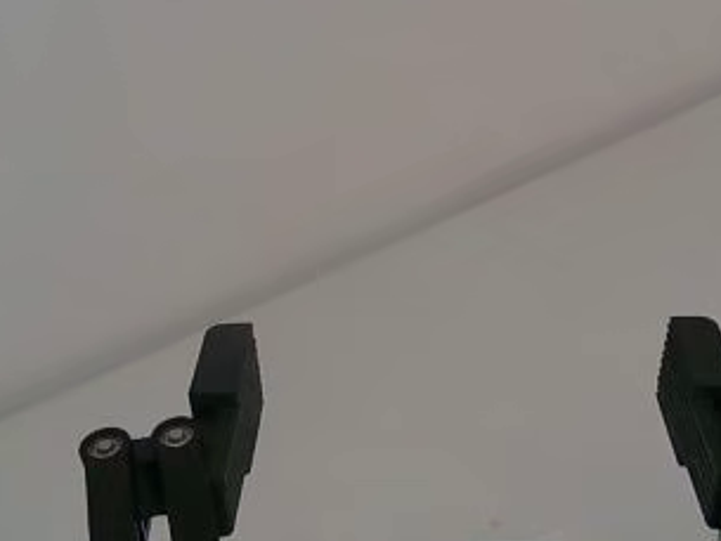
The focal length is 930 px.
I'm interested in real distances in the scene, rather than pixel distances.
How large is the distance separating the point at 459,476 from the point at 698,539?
82 mm

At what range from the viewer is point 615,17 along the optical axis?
0.451 metres

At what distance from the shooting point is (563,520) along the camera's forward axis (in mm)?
300

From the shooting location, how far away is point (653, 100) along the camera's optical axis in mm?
491

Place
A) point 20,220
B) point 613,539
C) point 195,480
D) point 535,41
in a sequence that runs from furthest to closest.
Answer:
point 535,41 > point 20,220 > point 613,539 > point 195,480

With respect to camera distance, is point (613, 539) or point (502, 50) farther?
point (502, 50)

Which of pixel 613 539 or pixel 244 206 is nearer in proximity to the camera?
pixel 613 539

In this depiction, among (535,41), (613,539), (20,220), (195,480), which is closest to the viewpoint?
(195,480)

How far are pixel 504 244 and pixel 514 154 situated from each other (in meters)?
0.056

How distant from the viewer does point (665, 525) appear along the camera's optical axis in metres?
0.290

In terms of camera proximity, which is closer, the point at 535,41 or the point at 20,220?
the point at 20,220

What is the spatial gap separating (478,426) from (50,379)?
18.4 centimetres

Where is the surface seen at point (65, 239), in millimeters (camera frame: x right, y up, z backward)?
(-116, 12, -377)

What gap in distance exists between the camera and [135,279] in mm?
399

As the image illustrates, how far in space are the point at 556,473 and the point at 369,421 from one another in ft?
0.243

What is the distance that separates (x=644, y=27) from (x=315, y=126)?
0.185 meters

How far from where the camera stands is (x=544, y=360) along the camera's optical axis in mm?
365

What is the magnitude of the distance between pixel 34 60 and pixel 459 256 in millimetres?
200

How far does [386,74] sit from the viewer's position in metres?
0.407

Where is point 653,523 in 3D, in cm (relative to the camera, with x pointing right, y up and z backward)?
(9.3, -8.0, -29.1)

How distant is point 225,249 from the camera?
41.3 cm

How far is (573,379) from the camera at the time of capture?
1.158 ft

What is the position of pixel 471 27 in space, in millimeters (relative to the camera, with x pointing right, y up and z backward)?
(50, 110, -415)
